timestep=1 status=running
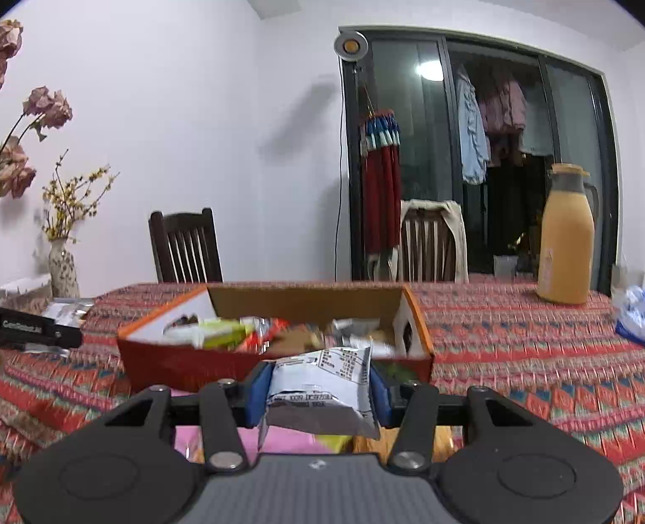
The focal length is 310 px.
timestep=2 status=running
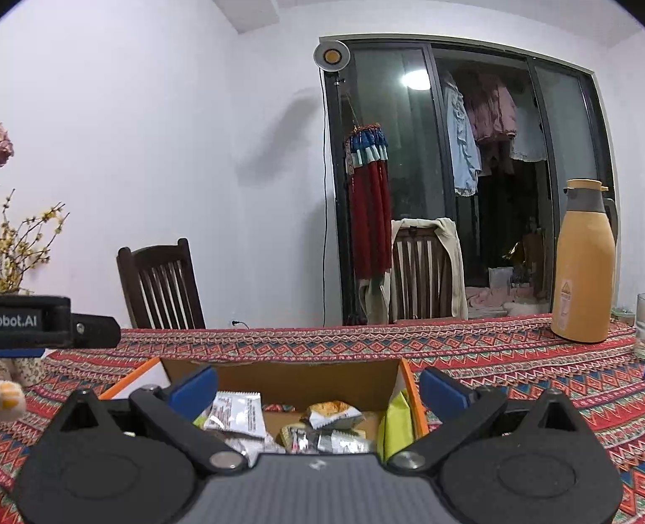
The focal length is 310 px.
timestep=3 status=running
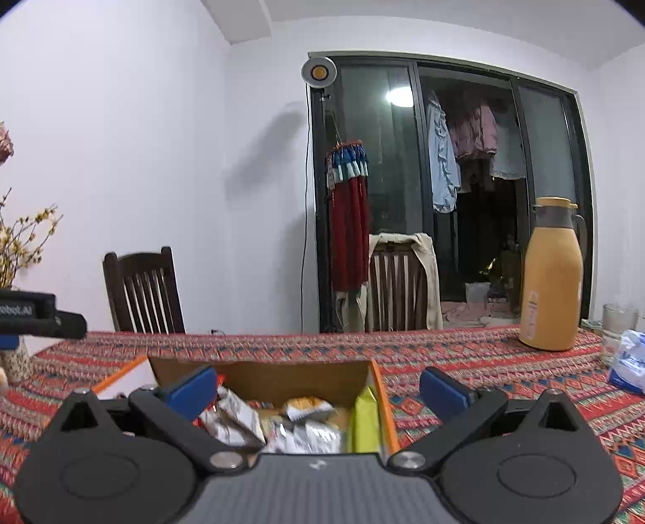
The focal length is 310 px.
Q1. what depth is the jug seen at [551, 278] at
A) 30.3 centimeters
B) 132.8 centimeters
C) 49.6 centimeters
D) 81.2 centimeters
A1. C

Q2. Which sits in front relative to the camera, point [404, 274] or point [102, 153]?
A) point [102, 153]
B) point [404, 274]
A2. A

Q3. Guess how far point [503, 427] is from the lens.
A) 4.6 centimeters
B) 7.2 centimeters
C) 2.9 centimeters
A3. B

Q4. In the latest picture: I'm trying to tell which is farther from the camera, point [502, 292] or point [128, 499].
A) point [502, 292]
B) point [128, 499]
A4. A

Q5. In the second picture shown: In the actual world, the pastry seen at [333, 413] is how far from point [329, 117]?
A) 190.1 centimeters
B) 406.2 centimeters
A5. A

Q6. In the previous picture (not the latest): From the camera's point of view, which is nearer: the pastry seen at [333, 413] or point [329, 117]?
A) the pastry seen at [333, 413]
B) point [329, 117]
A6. A

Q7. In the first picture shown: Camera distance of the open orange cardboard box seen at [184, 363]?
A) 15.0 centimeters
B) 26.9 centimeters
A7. B

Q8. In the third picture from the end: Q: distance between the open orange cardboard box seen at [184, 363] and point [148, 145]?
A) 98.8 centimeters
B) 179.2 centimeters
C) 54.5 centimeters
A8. A

